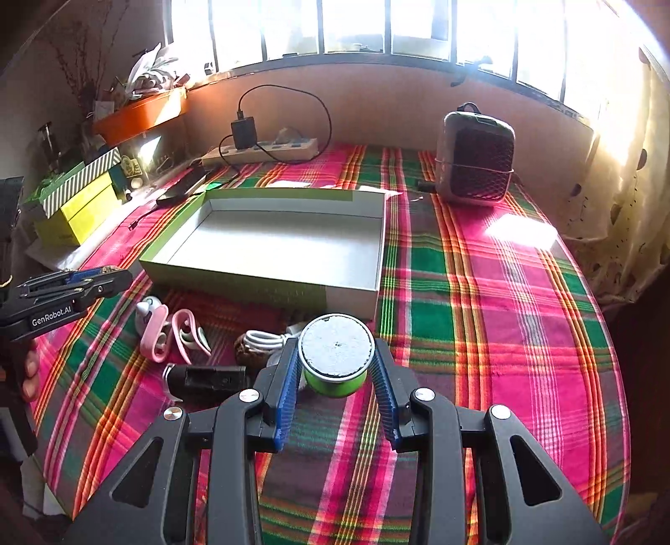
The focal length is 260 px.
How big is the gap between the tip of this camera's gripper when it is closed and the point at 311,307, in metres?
0.079

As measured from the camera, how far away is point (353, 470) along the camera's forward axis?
12.6cm

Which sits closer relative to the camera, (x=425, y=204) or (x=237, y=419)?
(x=237, y=419)

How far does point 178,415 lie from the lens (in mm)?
61

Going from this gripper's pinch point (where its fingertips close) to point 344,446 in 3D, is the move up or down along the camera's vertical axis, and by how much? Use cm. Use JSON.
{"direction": "down", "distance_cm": 6.6}

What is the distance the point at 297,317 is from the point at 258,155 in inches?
15.69

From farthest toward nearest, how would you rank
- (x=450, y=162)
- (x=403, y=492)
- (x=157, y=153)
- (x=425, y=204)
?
1. (x=157, y=153)
2. (x=425, y=204)
3. (x=450, y=162)
4. (x=403, y=492)

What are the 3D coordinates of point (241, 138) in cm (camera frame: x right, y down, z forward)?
(-19.3, -30.3, 46.0)

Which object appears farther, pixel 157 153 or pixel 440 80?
pixel 157 153

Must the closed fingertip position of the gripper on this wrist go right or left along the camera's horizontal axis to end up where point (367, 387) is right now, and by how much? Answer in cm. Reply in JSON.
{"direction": "right", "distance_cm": 2.2}

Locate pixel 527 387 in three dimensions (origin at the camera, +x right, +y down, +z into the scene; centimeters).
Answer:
(15.3, 8.4, 14.7)

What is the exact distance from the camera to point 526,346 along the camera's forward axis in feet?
0.566

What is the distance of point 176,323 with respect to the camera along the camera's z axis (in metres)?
0.187

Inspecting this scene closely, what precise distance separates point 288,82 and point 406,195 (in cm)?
39.7

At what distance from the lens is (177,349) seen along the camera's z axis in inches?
7.37

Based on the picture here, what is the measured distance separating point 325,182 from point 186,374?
33.0 centimetres

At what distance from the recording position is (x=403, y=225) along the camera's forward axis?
11.49 inches

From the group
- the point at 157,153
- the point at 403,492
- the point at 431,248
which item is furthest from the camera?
the point at 157,153

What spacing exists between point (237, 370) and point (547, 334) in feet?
0.873

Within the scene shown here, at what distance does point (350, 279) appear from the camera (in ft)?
0.764

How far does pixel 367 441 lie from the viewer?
139mm

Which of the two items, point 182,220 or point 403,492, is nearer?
point 403,492

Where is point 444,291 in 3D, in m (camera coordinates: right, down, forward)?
(0.101, 0.009, 0.218)

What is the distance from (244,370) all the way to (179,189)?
39.3cm

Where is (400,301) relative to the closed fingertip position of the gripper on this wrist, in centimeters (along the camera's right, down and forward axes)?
(5.7, -1.9, 8.5)

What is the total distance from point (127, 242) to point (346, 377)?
403mm

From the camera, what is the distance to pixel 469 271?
23.7 centimetres
